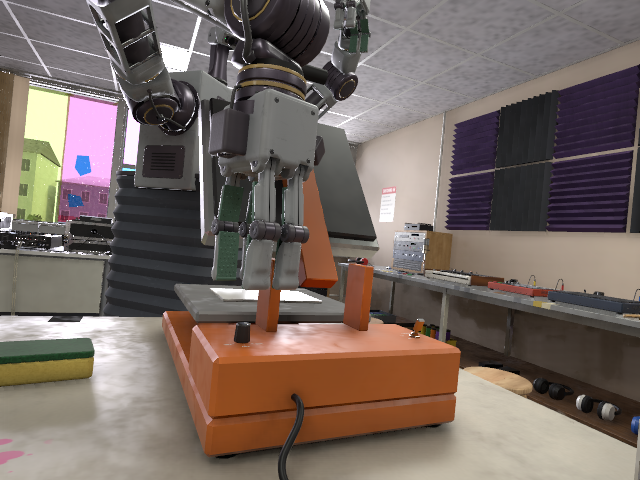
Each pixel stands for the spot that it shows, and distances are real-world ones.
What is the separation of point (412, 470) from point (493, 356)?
2.969 meters

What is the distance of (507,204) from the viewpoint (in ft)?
10.365

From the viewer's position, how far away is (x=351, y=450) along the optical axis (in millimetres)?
359

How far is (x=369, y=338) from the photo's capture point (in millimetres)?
430

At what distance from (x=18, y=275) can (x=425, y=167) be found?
143.06 inches

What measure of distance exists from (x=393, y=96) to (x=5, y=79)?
377.4 cm

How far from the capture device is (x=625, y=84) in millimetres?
2481

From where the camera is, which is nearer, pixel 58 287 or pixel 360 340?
pixel 360 340

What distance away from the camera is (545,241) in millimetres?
2880

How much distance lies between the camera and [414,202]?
432.1 centimetres

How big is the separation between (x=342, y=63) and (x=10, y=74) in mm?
4200

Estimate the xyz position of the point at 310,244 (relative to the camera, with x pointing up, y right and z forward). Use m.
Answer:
(-0.005, -0.011, 0.466)

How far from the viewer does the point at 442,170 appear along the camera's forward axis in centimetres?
395.5

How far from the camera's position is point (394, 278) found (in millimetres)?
3328

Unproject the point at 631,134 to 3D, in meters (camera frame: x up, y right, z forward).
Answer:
(0.630, 1.861, 2.397)

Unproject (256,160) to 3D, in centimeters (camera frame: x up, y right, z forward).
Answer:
(6.5, -5.2, 32.8)

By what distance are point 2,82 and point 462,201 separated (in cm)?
455.3

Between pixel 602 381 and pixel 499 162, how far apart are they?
174.1 centimetres

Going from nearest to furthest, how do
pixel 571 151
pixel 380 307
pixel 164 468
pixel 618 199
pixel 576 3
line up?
pixel 164 468 < pixel 576 3 < pixel 618 199 < pixel 571 151 < pixel 380 307

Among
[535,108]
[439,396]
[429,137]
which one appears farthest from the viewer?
[429,137]

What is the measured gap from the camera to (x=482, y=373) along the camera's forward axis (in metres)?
1.858

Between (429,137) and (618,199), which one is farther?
(429,137)

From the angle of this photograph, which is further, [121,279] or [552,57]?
[552,57]
